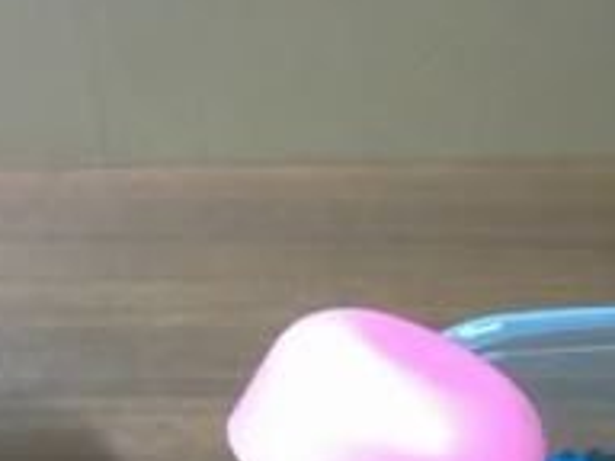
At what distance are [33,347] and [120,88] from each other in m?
0.205

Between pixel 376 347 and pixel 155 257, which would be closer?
pixel 376 347

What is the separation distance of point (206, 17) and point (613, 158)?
25.2 centimetres

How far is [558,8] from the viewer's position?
58.1 centimetres

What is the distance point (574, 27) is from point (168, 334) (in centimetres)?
28.1

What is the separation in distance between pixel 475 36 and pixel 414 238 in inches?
5.22

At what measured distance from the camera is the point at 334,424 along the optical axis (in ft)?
0.743

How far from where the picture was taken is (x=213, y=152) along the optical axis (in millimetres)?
665

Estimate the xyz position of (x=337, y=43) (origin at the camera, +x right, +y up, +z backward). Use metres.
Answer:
(0.020, 0.109, -0.617)

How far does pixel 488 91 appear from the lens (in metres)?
0.613

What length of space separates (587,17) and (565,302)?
192 mm

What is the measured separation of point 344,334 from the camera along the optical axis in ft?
0.794

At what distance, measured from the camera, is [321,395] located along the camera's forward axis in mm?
231

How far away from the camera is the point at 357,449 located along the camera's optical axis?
22.3 cm

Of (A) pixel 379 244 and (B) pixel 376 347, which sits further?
(A) pixel 379 244

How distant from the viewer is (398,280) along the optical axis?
517 mm

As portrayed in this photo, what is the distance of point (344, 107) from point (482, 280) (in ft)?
0.567

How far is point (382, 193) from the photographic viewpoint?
60.3 cm

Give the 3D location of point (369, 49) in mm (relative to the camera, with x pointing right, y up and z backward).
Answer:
(38, 106, -615)

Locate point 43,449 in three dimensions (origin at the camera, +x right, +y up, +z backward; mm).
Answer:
(-95, -82, -435)
